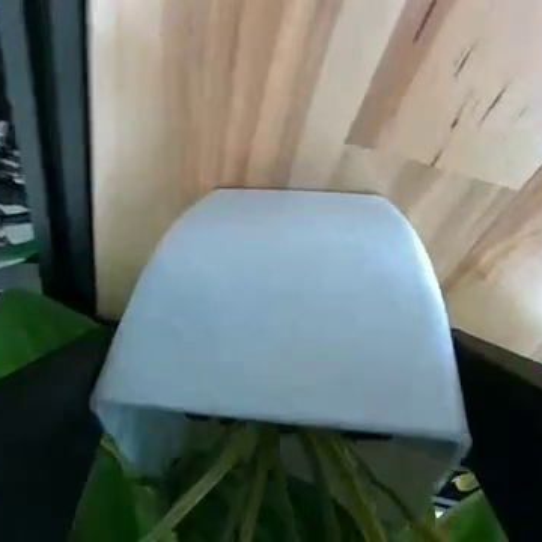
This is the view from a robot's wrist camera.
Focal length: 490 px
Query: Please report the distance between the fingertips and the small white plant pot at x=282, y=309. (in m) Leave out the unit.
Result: 0.022
